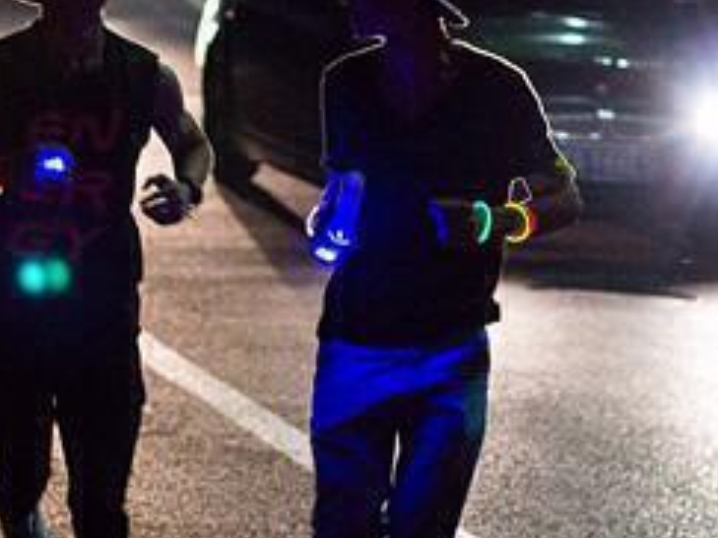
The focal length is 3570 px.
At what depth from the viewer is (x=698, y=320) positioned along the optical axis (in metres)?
14.7

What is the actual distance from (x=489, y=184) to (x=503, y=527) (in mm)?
3040

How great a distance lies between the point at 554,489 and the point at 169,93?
358cm

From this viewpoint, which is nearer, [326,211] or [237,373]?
[326,211]

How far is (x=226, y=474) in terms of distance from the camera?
1059 centimetres

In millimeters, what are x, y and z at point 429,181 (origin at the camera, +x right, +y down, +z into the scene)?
(139, -171, 6974)

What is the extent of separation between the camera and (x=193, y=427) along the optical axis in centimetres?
1149

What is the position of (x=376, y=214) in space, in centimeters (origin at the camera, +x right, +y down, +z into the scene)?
(3, -11, 698)

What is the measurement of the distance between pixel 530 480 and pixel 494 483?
11cm

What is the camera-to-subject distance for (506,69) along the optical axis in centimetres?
704

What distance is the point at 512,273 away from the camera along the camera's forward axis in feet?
53.1

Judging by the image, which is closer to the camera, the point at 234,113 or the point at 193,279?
the point at 193,279

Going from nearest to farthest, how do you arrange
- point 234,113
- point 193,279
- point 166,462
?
point 166,462
point 193,279
point 234,113

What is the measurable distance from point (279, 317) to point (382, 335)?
24.0 ft

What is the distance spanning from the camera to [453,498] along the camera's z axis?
281 inches

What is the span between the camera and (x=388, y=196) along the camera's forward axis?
22.9 feet

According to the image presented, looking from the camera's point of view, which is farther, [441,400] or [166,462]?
[166,462]

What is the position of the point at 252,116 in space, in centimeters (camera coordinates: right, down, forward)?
(-56, -80, 1864)

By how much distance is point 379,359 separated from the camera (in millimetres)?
7009

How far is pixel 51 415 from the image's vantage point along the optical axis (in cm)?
726

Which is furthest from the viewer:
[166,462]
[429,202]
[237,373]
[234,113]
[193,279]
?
[234,113]

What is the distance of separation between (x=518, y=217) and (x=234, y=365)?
238 inches

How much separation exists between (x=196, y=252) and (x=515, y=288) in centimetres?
166
